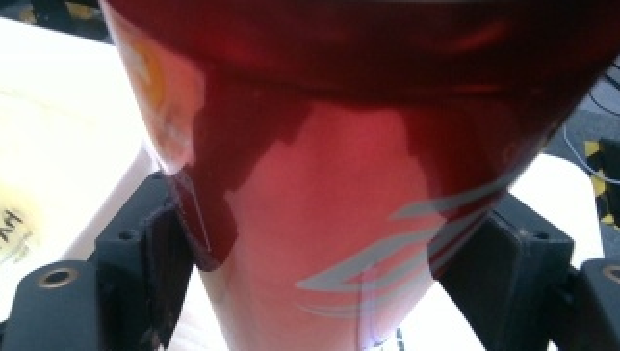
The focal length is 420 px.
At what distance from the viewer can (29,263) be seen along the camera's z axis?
27.7 centimetres

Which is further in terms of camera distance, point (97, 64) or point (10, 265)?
point (97, 64)

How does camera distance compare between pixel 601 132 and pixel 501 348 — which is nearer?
pixel 501 348

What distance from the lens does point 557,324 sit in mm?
75

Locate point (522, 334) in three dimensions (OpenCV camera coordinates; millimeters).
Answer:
(38, 28, 79)

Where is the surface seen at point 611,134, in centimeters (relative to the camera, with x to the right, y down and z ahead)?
(95.2, -13.3, 140.6)

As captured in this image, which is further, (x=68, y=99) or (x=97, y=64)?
(x=97, y=64)

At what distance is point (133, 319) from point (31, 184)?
0.220 meters

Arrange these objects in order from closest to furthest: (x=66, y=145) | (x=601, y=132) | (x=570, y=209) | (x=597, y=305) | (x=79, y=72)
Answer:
(x=597, y=305) < (x=66, y=145) < (x=570, y=209) < (x=79, y=72) < (x=601, y=132)

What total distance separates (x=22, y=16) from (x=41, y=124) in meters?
1.607

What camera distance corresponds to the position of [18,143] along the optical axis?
8.49 inches

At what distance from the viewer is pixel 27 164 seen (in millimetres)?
227

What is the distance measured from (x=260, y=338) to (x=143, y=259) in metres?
0.033

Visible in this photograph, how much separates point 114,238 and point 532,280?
71 mm

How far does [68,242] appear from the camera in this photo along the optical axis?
0.132 m

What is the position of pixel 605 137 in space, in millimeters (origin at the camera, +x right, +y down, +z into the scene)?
(923, -120, 1389)

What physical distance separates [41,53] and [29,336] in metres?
0.500

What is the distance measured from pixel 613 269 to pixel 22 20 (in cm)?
182.7

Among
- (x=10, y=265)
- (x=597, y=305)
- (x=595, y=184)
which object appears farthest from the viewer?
(x=595, y=184)

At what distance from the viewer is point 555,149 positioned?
4.418 ft

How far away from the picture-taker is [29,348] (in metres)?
0.049

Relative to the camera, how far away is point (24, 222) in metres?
0.277

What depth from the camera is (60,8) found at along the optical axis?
1.428 m
